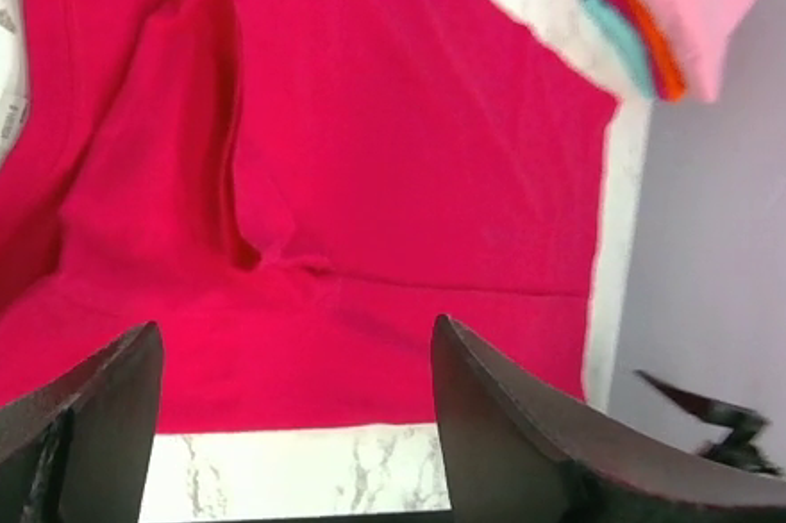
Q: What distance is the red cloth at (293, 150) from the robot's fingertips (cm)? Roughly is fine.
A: Around 28 centimetres to the red cloth at (293, 150).
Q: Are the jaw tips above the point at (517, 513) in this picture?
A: Yes.
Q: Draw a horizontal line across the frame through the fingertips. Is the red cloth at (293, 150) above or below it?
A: The red cloth at (293, 150) appears above the fingertips in the frame.
